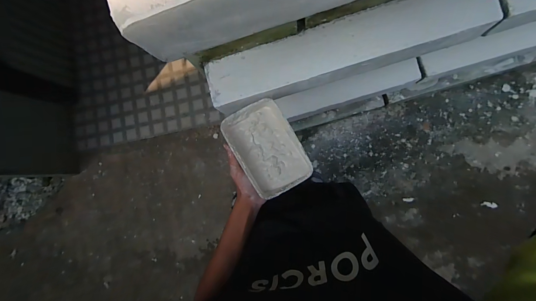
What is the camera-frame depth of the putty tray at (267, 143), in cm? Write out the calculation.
Edge pixels: (243, 108), (290, 188)
True span parallel to the image plane ~ 17.6 cm
Span in pixels = sqrt((290 - 243)**2 + (188 - 108)**2) = 93 px
Focal length ~ 250 px
Distance = focal length * true span / span in pixels = 250 * 17.6 / 93 = 47.3 cm
